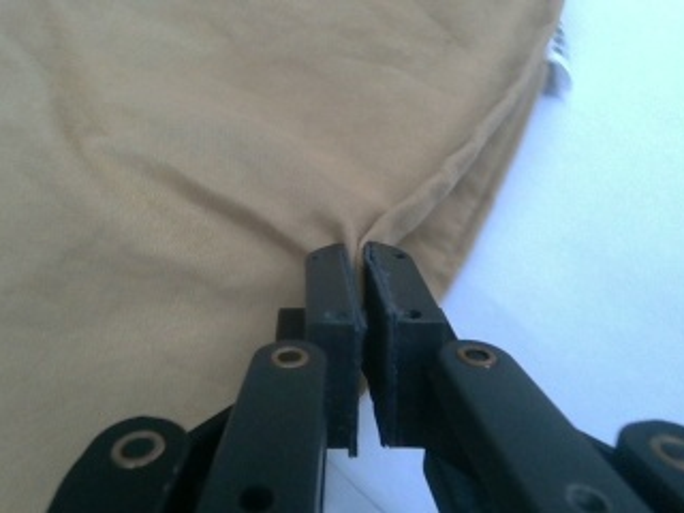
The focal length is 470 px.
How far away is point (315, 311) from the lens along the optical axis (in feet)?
0.26

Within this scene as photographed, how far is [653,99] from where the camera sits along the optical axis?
18.4 cm

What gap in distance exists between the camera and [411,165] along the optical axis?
137mm

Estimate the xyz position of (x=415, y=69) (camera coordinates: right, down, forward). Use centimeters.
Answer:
(2.5, -6.3, 15.8)

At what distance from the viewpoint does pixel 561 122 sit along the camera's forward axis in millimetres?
173

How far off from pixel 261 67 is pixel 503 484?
0.14 m

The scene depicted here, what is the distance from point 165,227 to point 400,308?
0.209 ft

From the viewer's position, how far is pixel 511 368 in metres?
0.07

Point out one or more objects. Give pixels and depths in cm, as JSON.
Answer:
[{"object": "tan cloth", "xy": [125, 180], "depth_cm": 11.6}]

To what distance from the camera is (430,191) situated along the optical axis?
0.430ft

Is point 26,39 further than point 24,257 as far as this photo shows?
Yes

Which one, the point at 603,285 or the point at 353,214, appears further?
the point at 603,285

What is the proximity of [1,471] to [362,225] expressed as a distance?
0.10 m

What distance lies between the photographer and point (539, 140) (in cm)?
16.8

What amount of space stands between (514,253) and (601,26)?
11.9 cm

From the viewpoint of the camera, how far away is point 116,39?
14.5 cm

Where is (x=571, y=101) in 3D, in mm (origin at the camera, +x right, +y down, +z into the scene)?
(85, -58, 178)

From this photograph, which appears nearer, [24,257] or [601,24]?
[24,257]
